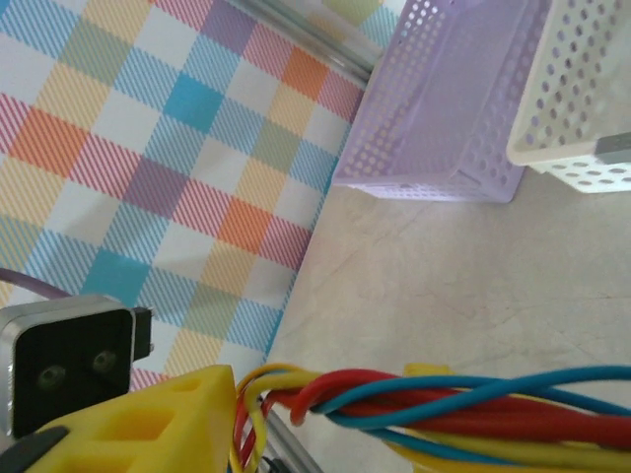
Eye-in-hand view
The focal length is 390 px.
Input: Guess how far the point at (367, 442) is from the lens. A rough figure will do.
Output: 411 mm
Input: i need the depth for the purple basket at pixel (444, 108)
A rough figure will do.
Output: 521 mm
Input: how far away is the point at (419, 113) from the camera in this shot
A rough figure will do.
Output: 573 mm
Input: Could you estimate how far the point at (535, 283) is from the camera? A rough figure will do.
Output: 315 mm
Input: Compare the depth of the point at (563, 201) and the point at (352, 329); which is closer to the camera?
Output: The point at (563, 201)
